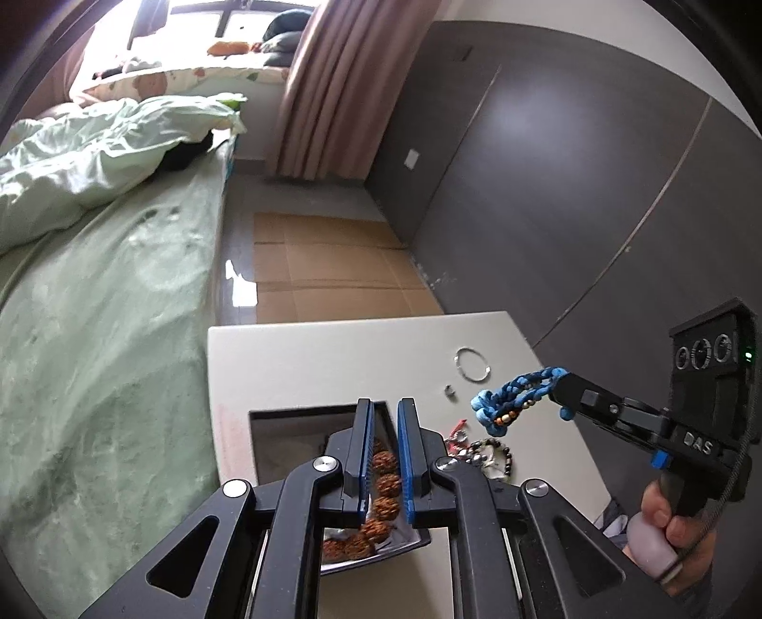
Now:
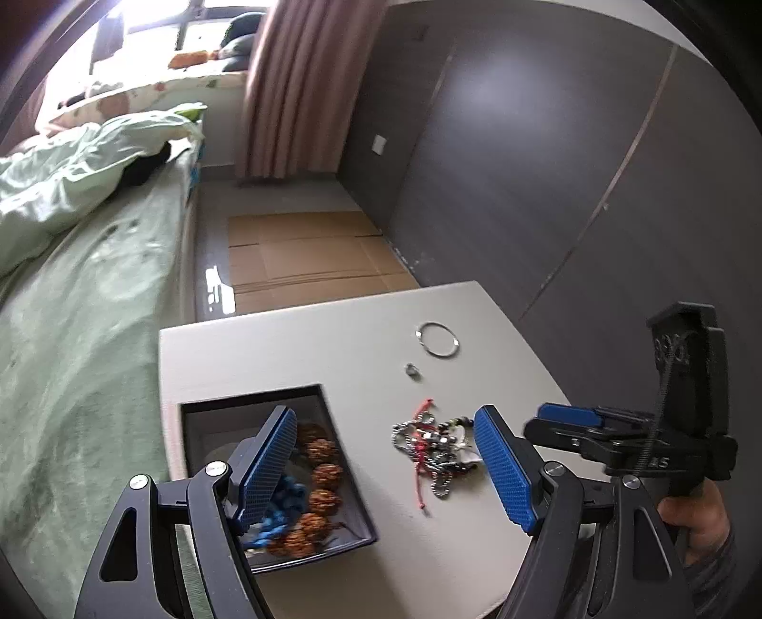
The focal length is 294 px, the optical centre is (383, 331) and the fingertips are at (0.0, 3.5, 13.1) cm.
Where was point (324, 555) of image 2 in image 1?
[380, 556]
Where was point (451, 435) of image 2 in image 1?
[482, 454]
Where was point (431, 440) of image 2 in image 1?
[466, 457]
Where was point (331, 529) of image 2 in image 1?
[389, 533]
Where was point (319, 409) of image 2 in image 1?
[381, 423]
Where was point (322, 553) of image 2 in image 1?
[377, 554]
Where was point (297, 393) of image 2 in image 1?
[347, 409]
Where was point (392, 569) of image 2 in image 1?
[428, 575]
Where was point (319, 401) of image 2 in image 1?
[382, 415]
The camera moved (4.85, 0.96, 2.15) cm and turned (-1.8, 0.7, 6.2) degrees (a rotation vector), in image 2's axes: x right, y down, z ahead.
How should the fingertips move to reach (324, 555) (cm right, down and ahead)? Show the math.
In image 1: (380, 556)
Lens distortion: too large to triangulate
Depth ≈ 13.0 cm
Right of the camera ≈ -3.4 cm
Down from the camera ≈ 12.9 cm
From the fingertips = (right, down, depth) - fingertips = (-3.4, 12.9, 13.0) - (0.0, 3.5, 13.1) = (-3.4, 9.4, -0.1) cm
Between the fingers? no
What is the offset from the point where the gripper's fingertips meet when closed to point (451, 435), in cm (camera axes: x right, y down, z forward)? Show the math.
In image 1: (482, 454)
Lens distortion: too large to triangulate
Depth ≈ 25.7 cm
Right of the camera ≈ 6.3 cm
Down from the camera ≈ 9.8 cm
From the fingertips = (right, down, depth) - fingertips = (6.3, 9.8, 25.7) - (0.0, 3.5, 13.1) = (6.3, 6.3, 12.6) cm
Between the fingers? no
